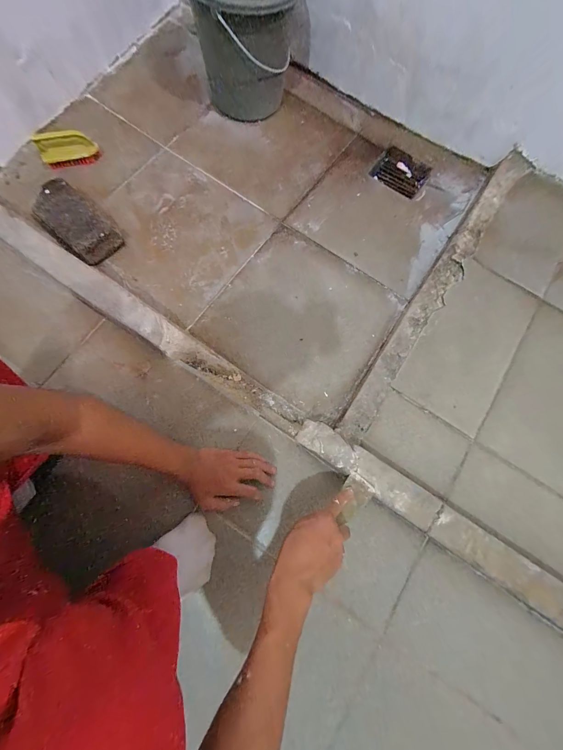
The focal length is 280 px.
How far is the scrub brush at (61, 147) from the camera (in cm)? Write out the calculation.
Opposite edges: (38, 152), (97, 144)
Real span across the line of sight ~ 15.7 cm
Apparent span = sqrt((97 - 38)**2 + (152 - 144)**2) = 60 px
Distance = focal length * real span / apparent span = 280 * 15.7 / 60 = 73.3 cm
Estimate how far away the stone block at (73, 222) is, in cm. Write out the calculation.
Opposite edges: (41, 185), (115, 252)
Real span across the line of sight ~ 24.2 cm
Apparent span = sqrt((115 - 41)**2 + (252 - 185)**2) = 100 px
Distance = focal length * real span / apparent span = 280 * 24.2 / 100 = 67.8 cm
